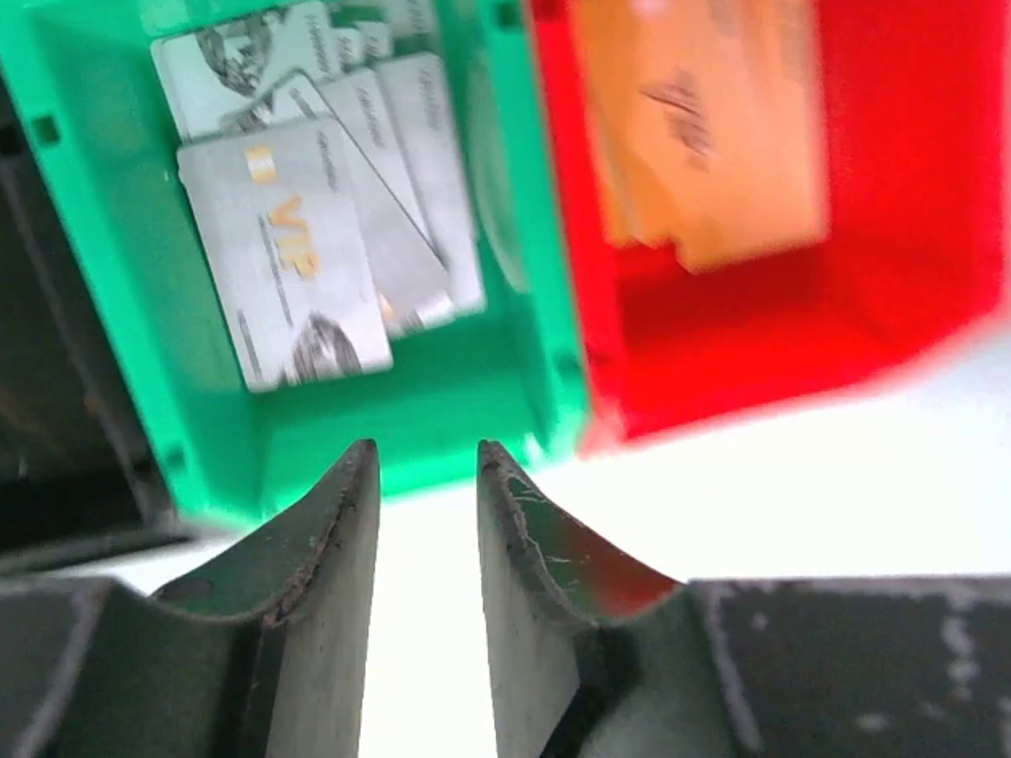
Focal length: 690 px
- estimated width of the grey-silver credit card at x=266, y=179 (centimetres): 5.3
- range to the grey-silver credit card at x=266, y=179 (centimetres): 22.8
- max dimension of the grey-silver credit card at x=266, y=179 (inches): 3.4
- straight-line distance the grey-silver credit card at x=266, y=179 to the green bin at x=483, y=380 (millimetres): 103
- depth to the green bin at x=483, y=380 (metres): 0.254
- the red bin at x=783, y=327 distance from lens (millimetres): 252
